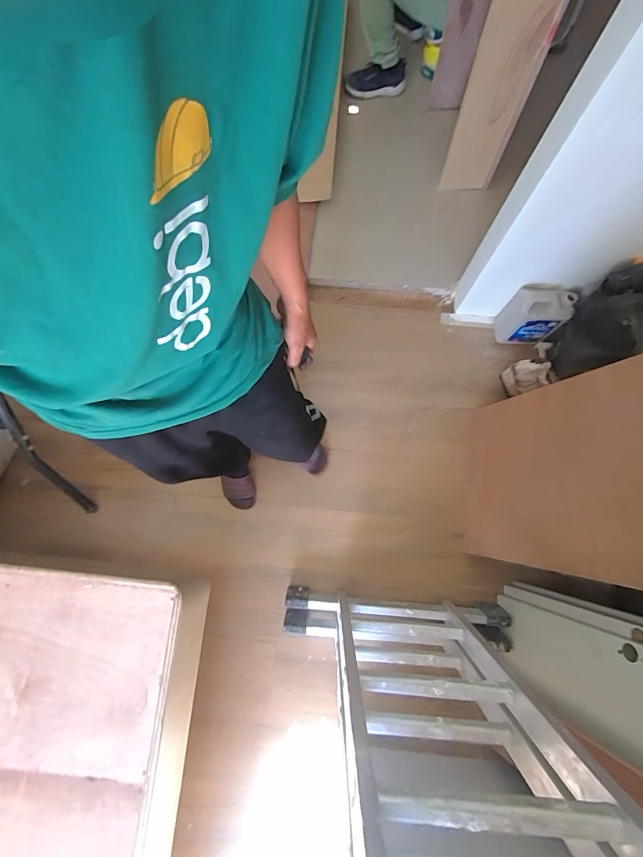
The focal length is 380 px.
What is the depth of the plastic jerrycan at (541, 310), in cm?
129.6
